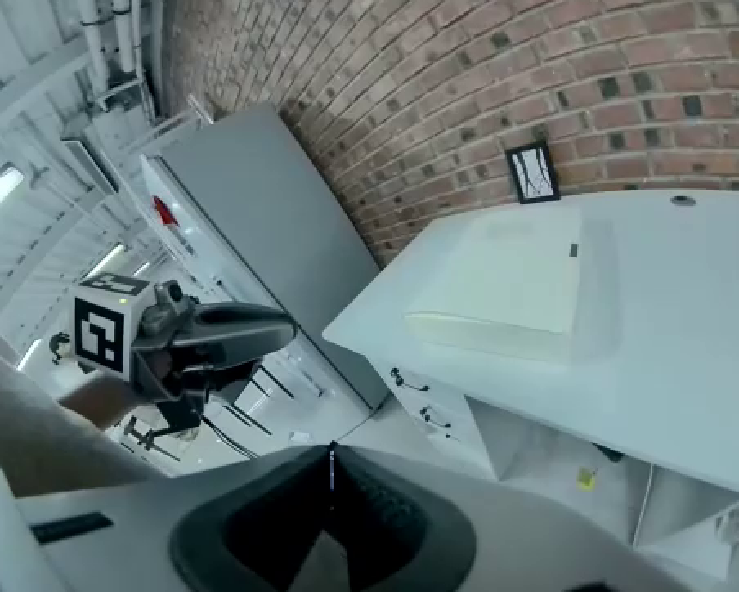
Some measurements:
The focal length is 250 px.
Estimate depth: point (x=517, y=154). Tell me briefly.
Roughly 58.0 cm from the viewpoint.
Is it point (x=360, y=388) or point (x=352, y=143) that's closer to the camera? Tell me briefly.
Point (x=352, y=143) sits closer.
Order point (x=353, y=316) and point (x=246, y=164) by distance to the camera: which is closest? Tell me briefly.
The closer one is point (x=353, y=316).
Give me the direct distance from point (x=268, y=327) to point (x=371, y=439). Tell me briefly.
Close to 115.4 cm.
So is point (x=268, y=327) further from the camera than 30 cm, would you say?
no
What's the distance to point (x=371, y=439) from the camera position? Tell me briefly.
I'd estimate 111.6 cm.
